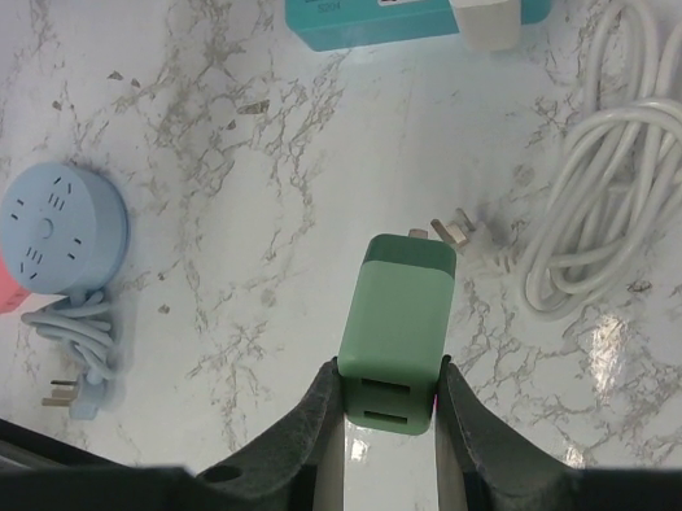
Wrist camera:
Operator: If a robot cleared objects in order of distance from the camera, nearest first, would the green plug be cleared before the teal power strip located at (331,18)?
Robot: Yes
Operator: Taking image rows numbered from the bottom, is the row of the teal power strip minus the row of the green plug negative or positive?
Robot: Positive
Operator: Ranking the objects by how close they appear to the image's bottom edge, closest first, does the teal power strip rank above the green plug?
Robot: No
